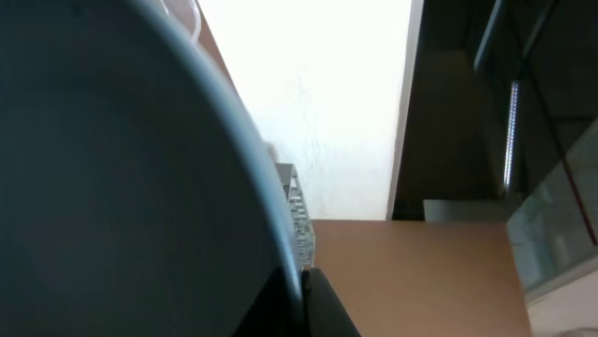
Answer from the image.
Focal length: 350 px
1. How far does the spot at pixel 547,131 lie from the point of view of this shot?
216.5 centimetres
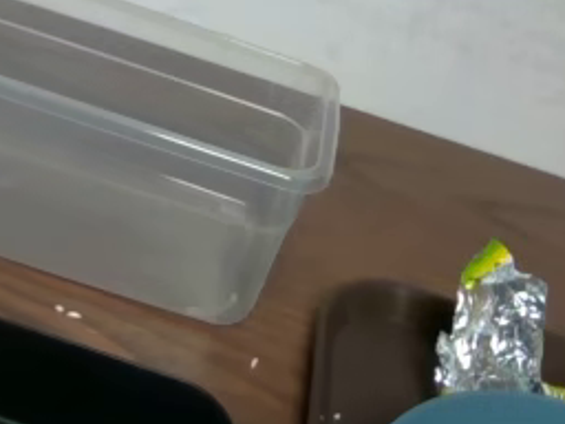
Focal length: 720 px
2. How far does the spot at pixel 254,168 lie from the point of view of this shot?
29.8 centimetres
